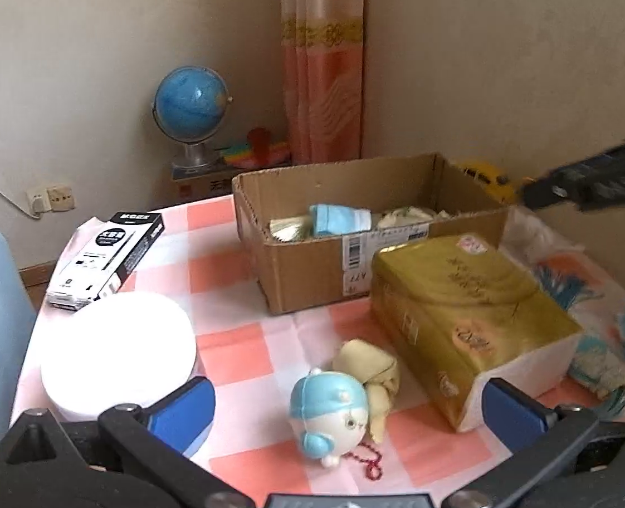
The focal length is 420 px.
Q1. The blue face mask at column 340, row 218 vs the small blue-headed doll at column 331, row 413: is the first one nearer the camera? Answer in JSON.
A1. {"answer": false}

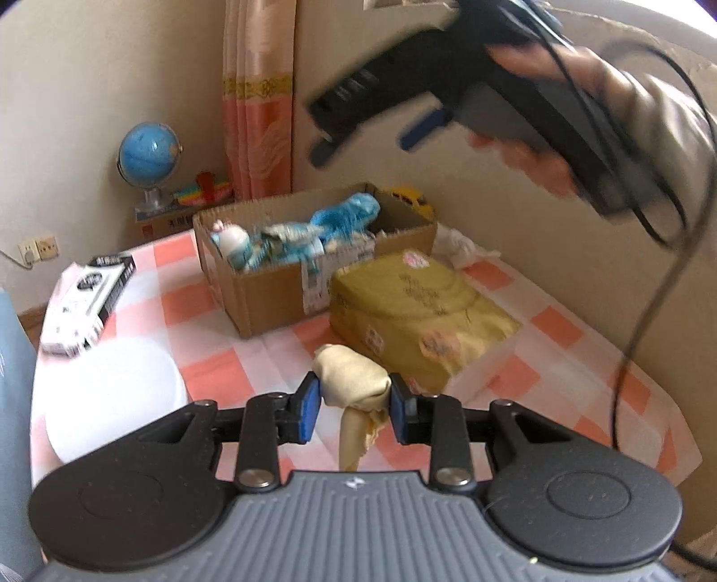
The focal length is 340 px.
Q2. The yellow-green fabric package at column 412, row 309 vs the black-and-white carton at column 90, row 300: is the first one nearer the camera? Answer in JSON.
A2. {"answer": true}

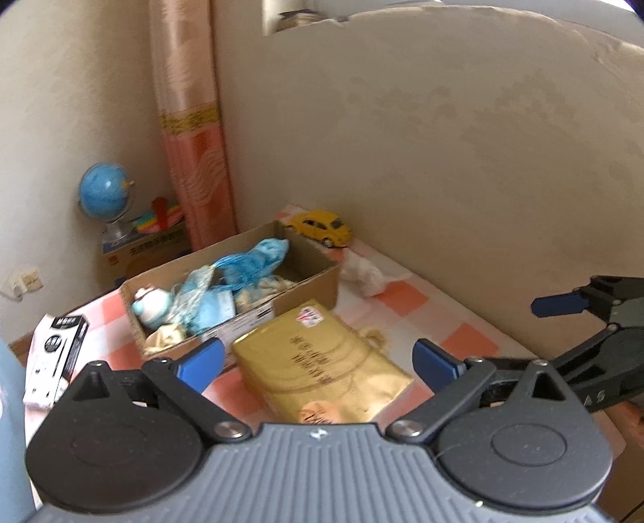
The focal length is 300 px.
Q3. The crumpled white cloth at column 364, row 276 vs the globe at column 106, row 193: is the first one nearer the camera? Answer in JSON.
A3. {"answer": true}

